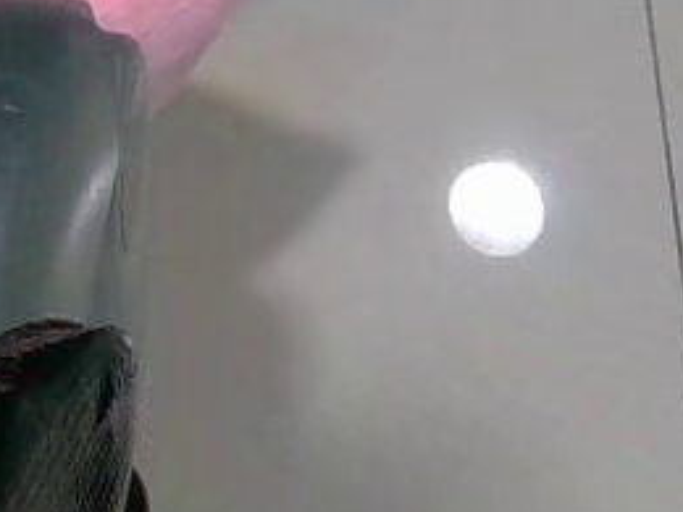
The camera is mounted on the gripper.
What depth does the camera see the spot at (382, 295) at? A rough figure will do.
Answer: ~24 in
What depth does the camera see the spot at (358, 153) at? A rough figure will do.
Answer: ~25 in
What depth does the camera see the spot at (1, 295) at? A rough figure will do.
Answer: ~8 in
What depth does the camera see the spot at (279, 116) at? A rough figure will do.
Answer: ~25 in
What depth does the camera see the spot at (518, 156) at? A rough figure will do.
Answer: ~26 in
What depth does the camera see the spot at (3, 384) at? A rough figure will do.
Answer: ~3 in
